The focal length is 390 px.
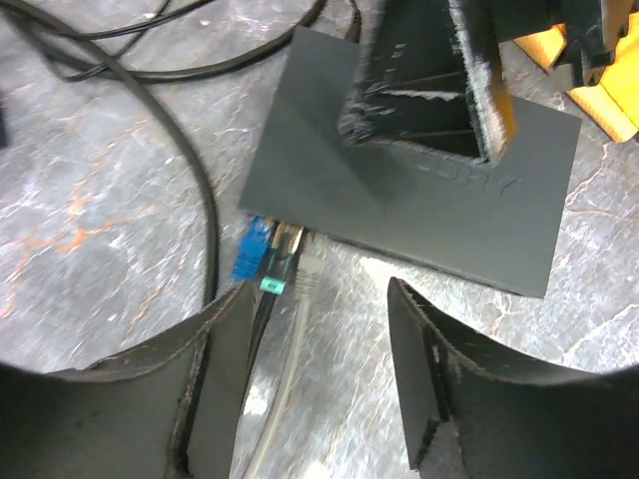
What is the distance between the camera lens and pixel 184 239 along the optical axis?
206 mm

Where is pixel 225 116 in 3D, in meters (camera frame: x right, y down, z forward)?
(-0.055, -0.069, 0.215)

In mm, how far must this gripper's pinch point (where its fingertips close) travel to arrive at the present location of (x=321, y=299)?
61

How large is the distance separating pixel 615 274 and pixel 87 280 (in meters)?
0.292

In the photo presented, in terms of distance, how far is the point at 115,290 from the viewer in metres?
0.201

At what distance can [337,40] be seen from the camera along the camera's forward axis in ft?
0.653

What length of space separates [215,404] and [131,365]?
0.029m

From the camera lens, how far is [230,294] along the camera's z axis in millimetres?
128

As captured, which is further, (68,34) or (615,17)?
(68,34)

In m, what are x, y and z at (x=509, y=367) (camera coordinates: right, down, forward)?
(0.033, 0.023, 0.070)

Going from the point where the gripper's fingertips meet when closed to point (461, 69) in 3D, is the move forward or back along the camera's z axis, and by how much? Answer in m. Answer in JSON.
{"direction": "back", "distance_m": 0.041}

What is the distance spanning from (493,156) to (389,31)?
5.4 cm

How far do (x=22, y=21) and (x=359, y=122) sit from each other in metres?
0.195

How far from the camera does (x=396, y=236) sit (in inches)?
7.49

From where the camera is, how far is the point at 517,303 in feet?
0.714

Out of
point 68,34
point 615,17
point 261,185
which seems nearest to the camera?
point 615,17

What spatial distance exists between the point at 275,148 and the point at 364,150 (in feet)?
0.145

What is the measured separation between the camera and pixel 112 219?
0.204 meters

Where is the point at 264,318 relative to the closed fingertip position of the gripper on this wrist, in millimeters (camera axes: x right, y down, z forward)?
(-29, 20, 46)

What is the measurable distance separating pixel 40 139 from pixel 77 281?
0.079m

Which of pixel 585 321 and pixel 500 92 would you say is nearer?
pixel 500 92

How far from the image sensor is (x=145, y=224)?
0.205 metres

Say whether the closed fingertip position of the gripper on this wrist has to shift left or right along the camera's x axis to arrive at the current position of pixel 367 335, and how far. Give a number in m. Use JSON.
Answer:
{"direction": "right", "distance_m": 0.024}

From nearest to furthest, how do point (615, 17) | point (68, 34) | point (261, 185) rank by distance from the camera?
point (615, 17) < point (261, 185) < point (68, 34)

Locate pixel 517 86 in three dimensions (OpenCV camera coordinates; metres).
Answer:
(0.115, -0.092, 0.231)

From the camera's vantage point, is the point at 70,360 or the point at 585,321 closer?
the point at 70,360

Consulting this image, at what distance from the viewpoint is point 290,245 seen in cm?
18.8
